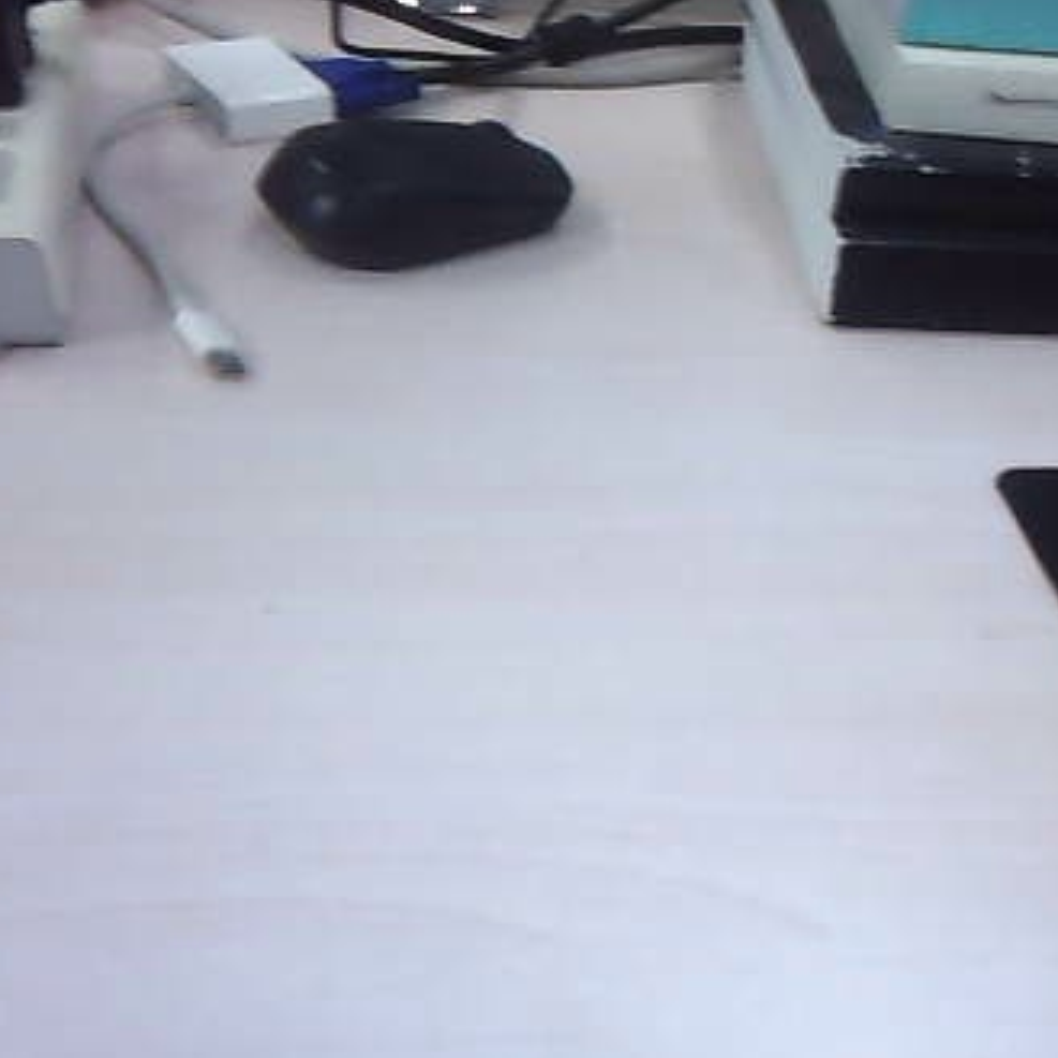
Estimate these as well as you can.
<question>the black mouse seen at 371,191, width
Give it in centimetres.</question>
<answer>around 5 centimetres</answer>
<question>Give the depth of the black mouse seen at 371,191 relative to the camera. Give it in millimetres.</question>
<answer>around 426 millimetres</answer>
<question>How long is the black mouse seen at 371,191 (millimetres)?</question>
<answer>around 94 millimetres</answer>
